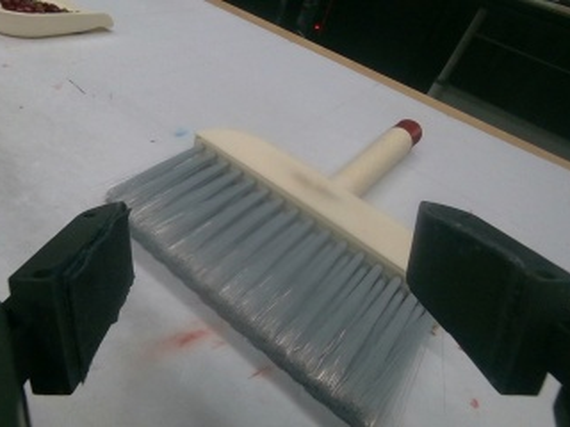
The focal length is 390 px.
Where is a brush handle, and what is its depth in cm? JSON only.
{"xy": [385, 152], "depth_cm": 26.6}
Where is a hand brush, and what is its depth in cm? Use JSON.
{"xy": [289, 253], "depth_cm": 18.1}
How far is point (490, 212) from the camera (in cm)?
27.6
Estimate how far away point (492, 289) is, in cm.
7.4
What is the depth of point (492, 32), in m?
1.351
